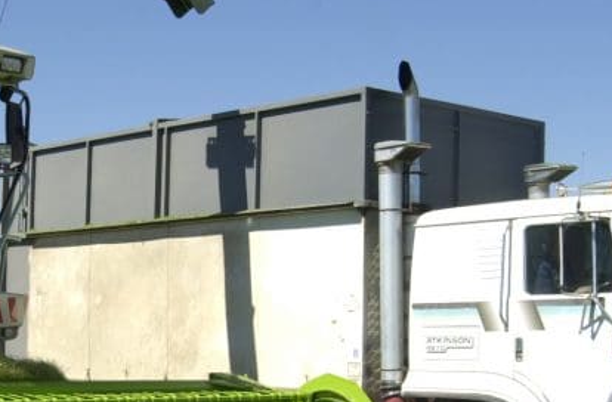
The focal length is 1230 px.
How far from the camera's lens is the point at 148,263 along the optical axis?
945cm

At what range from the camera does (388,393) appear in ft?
24.7

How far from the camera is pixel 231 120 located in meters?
8.99

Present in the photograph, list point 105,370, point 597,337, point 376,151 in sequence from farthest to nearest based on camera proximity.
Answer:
1. point 105,370
2. point 376,151
3. point 597,337

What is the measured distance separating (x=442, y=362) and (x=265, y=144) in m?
2.24

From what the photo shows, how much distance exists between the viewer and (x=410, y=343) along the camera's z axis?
759cm

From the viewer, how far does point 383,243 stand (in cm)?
770

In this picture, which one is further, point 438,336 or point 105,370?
point 105,370

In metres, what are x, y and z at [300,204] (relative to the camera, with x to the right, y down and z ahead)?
(-0.04, 0.03, 8.40)

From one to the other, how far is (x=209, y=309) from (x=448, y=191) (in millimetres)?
1879

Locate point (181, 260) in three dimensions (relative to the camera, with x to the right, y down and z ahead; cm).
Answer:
(-93, 44, 915)

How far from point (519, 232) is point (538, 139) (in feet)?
7.87

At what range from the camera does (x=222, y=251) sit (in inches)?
348

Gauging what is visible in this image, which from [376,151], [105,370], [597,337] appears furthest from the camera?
[105,370]

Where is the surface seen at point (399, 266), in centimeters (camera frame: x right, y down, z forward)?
(57, 40, 764)

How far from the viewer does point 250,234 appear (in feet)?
28.5

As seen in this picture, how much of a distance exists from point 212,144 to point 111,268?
1.42 m

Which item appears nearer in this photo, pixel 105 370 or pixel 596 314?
pixel 596 314

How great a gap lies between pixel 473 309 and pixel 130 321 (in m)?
3.26

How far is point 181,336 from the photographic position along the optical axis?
9092 millimetres

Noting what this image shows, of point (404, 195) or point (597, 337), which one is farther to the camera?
point (404, 195)

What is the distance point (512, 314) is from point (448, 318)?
0.46 meters

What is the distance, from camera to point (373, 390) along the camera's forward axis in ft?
25.6
